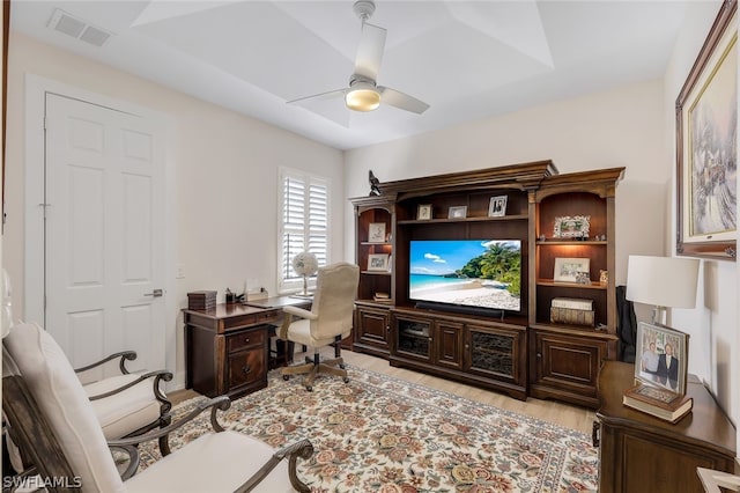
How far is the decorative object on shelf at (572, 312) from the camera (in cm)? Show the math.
Edge pixels: (550, 309), (594, 313)
Actual span ≈ 38.6 cm
Span in pixels = √((594 − 550)² + (313 − 309)²) = 44 px
Focal length ≈ 370 px
Distance from the camera = focal length × actual span ÷ span in pixels = 370 × 38.6 ÷ 44 = 324.6 cm
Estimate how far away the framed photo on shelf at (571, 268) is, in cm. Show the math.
Edge pixels: (553, 270), (589, 270)
Actual span ≈ 32.9 cm
Span in pixels = 589 − 553 = 36 px
Distance from the camera = focal length × actual span ÷ span in pixels = 370 × 32.9 ÷ 36 = 338.1 cm
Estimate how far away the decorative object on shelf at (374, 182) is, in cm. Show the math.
Edge pixels: (371, 169), (373, 195)
Actual span ≈ 31.6 cm
Span in pixels = √((373 − 371)² + (195 − 169)²) = 26 px
Distance from the camera = focal length × actual span ÷ span in pixels = 370 × 31.6 ÷ 26 = 449.7 cm
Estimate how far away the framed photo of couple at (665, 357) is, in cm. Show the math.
Edge pixels: (661, 324), (661, 388)
Actual span ≈ 29.0 cm
Span in pixels = 388 − 324 = 64 px
Distance from the camera = focal length × actual span ÷ span in pixels = 370 × 29.0 ÷ 64 = 167.7 cm
